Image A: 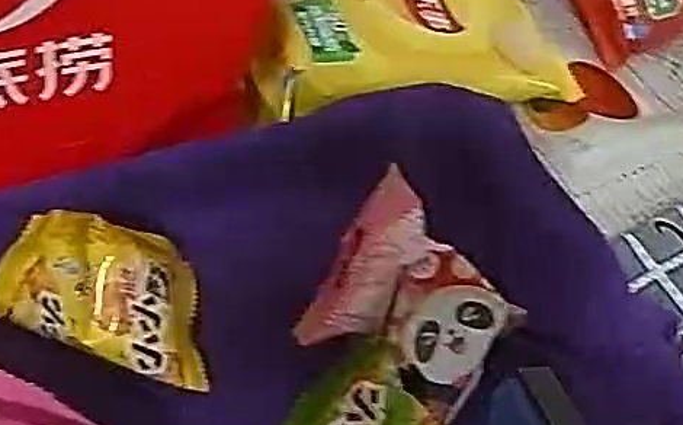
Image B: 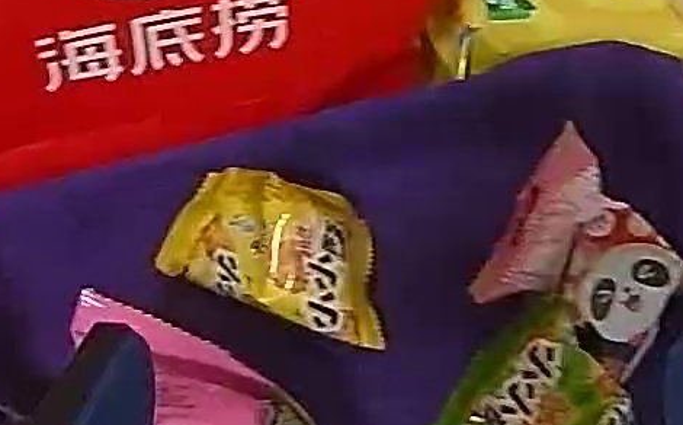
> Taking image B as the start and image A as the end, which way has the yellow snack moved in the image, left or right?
Left
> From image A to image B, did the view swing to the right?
No
